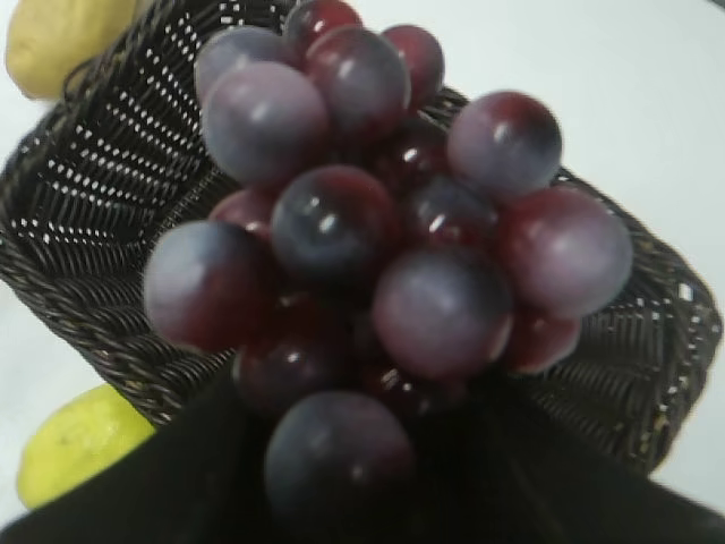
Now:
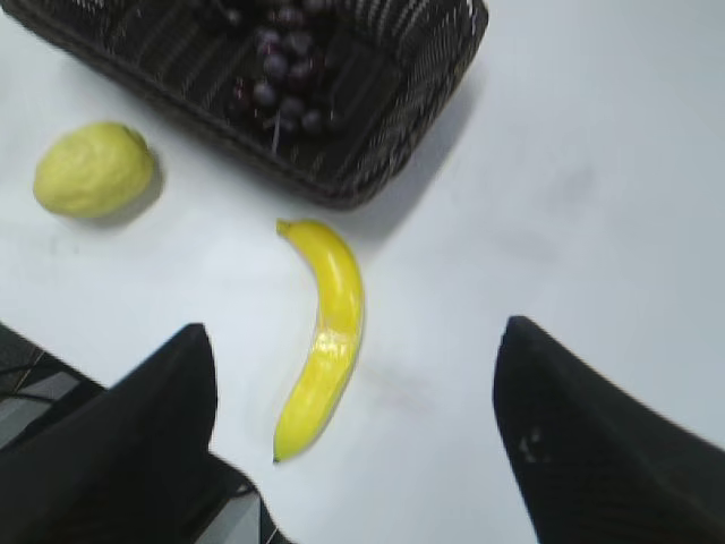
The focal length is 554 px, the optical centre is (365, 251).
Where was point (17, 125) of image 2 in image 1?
[4, 328]
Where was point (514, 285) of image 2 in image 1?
out of view
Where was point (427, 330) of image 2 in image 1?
out of view
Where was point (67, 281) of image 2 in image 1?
out of view
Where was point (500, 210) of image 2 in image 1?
out of view
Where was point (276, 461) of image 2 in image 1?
out of view
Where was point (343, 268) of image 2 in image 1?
out of view
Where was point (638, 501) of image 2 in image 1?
on the gripper
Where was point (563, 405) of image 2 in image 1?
on the gripper
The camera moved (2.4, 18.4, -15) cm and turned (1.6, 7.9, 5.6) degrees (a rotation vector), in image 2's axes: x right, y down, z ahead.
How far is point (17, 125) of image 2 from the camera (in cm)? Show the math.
In image 1: (4, 328)
Lens distortion: small
Corrected for the turn = (4, 328) rotated by (-1.6, -7.9, -5.6) degrees = (-107, 396)
Shift in y = 396 - 125 = 271 px
Pixels from centre = 396 - 251 = 145 px
Depth = (focal length * move down - pixels from centre * move ahead) / shift = (554 * 18.4 - 145 * (-15)) / 271 = (10193.6 - (-2175)) / 271 = 12368.6 / 271 = 45.6 cm
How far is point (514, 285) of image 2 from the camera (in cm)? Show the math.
In image 1: out of view, so can't triangulate
Estimated depth ≈ 43.6 cm
